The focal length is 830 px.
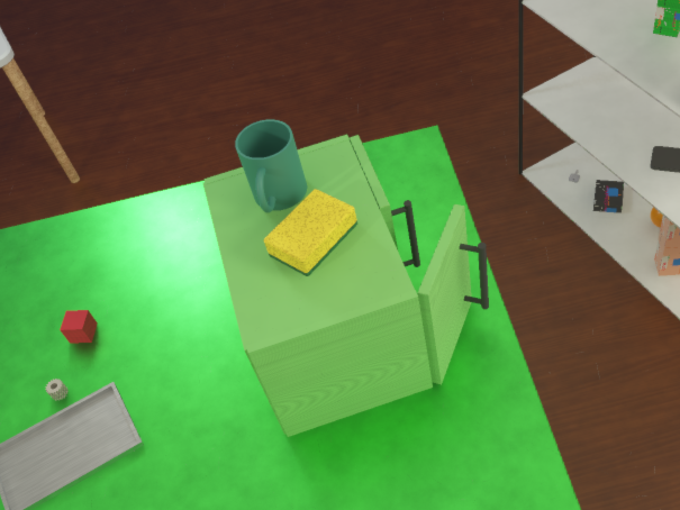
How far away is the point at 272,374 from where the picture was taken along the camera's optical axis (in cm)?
102.2

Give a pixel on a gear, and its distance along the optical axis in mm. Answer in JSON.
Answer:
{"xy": [56, 389], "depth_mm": 1232}

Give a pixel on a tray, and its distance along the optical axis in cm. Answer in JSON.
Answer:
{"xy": [63, 451], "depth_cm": 118.2}

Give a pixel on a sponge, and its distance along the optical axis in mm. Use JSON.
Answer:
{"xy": [310, 231], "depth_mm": 1040}

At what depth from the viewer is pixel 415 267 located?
1.289m

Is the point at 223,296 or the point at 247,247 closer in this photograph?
the point at 247,247

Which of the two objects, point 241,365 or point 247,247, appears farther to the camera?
point 241,365

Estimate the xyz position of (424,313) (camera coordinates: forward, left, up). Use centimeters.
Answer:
(102.3, -10.4, -7.3)

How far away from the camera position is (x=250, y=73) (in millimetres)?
2744

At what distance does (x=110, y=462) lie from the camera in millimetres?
1155

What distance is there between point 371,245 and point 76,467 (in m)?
0.520

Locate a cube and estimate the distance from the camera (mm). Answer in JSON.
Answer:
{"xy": [79, 326], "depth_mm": 1282}

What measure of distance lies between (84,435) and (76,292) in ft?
0.906

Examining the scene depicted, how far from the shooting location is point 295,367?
102.4 centimetres

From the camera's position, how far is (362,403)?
1128 mm

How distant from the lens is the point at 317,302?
1.008 m

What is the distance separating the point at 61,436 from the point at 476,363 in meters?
0.601

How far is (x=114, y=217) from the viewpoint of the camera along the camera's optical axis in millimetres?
1477

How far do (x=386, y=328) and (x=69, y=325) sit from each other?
54.2 cm

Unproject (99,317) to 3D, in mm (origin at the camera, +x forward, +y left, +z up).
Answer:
(1335, 381, -100)

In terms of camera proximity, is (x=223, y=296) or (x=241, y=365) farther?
(x=223, y=296)
